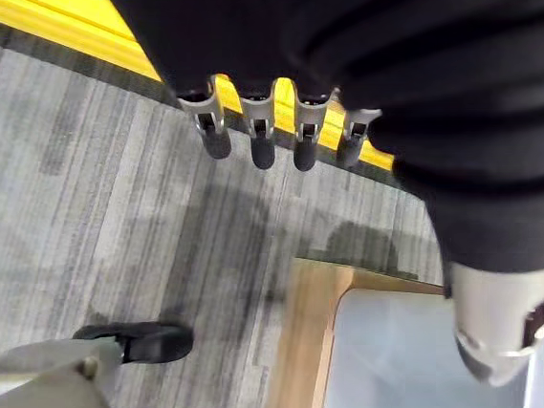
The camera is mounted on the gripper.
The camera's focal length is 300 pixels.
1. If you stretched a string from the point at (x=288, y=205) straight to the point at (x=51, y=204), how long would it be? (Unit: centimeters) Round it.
44
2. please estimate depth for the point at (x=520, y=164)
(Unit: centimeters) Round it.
6
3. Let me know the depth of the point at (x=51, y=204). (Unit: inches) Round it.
22
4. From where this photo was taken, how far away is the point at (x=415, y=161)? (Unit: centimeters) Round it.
7
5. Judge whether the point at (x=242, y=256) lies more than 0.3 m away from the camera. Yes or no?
Yes
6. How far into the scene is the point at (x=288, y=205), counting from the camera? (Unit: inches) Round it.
26
